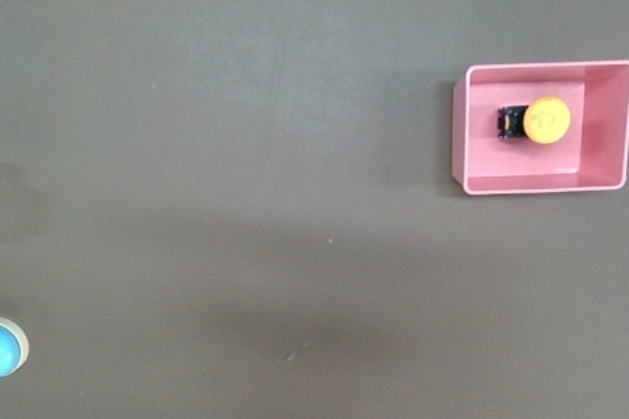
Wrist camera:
Within the frame, could more equal-width items be lined up side by side to the right of the pink box at pixel (x=589, y=161) than to its left?
Answer: No
Ignoring the half of the frame that the part of the pink box at pixel (x=589, y=161) is missing from, which half remains to look at, right or left?
Answer: Right
